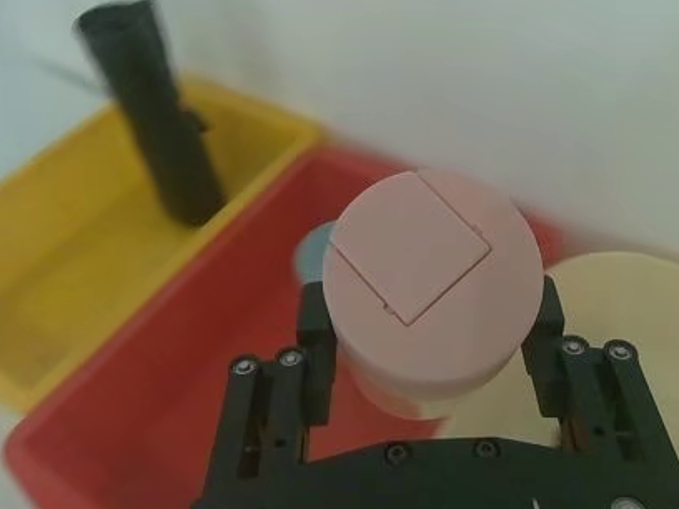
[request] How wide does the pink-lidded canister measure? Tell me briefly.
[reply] I'd put it at 5.3 cm.
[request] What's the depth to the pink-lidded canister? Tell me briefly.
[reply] Maybe 15.5 cm.
